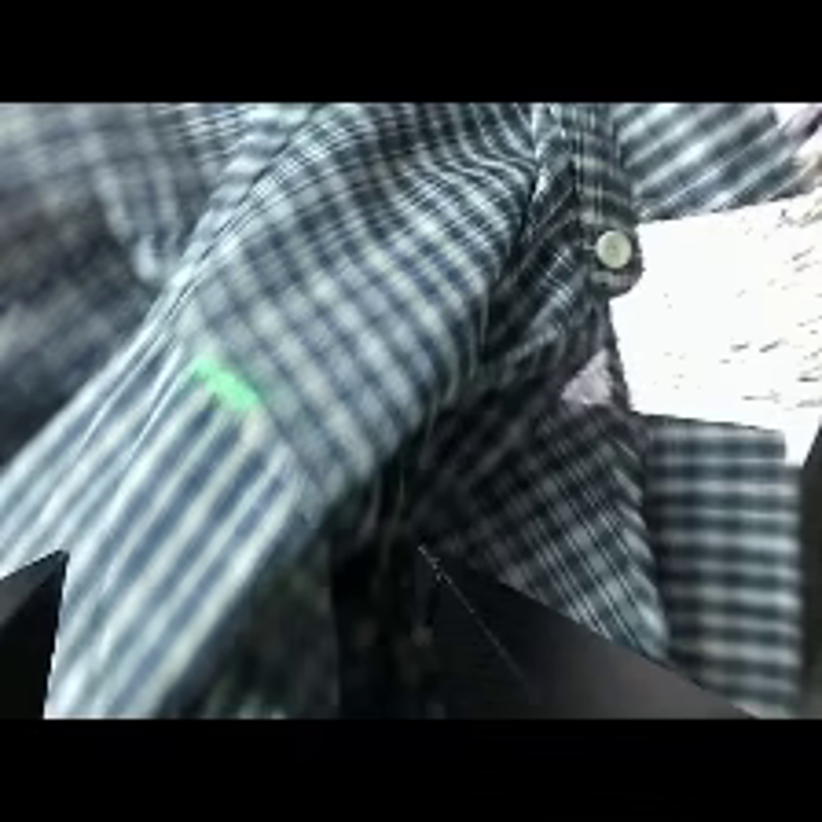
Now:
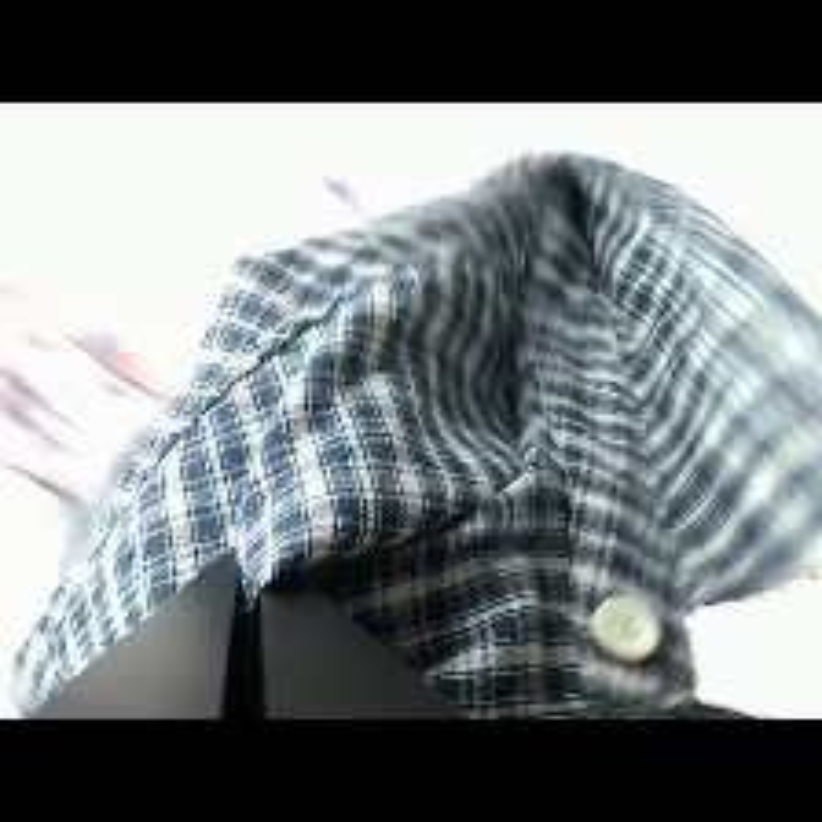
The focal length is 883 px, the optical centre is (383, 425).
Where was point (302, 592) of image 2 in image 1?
on the gripper
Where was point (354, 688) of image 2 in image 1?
on the gripper
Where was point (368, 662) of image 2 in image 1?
on the gripper
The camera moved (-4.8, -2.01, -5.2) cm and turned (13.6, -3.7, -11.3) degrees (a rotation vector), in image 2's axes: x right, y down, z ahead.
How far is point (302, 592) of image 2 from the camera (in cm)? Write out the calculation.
In image 1: it moves with the camera, so can't triangulate
Depth: about 13.8 cm
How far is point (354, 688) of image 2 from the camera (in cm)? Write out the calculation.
In image 1: it moves with the camera, so can't triangulate
Depth: about 10.6 cm
